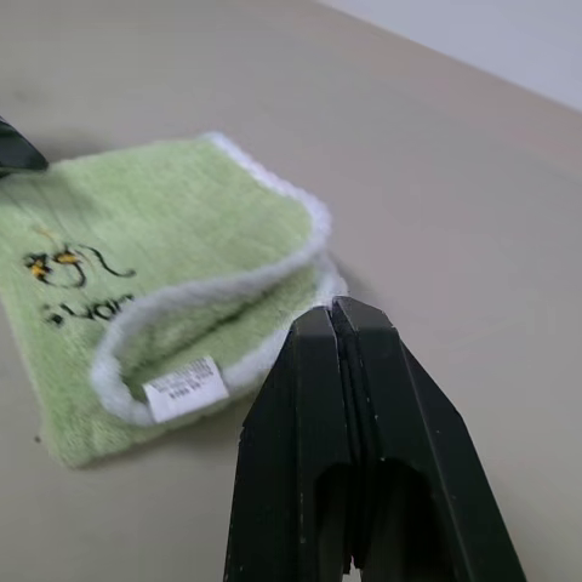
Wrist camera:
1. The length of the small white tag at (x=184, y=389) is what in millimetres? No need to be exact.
About 25 mm
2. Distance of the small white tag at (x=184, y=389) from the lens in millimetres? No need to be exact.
About 157 mm
